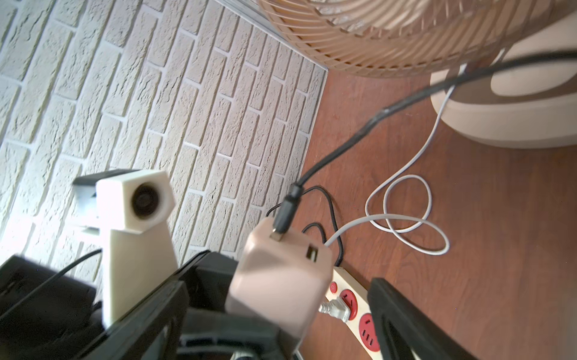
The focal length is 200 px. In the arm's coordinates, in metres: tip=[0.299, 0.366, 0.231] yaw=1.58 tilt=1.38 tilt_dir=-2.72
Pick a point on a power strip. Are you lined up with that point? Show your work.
Power strip: at (343, 283)
Spot straight below the gripper: (516, 318)
Gap right in the image ~ -0.171 m
Gap up in the image ~ 0.054 m
Image right, in the arm's axes = (cos(yaw), sin(yaw)) = (cos(1.58), sin(1.58)) = (-0.009, 1.000)
Image up, in the arm's axes = (-sin(yaw), cos(yaw)) = (-1.000, -0.009)
Move = gap right * image right + gap up * image up = -0.171 * (-0.009, 1.000) + 0.054 * (-1.000, -0.009) = (-0.052, -0.171) m
New position = tip + move = (0.299, 0.366) + (-0.052, -0.171) = (0.247, 0.195) m
Distance to move = sqrt((-0.052)**2 + (-0.171)**2) = 0.179 m
Lined up (within 0.02 m)? 0.179 >= 0.02, so no
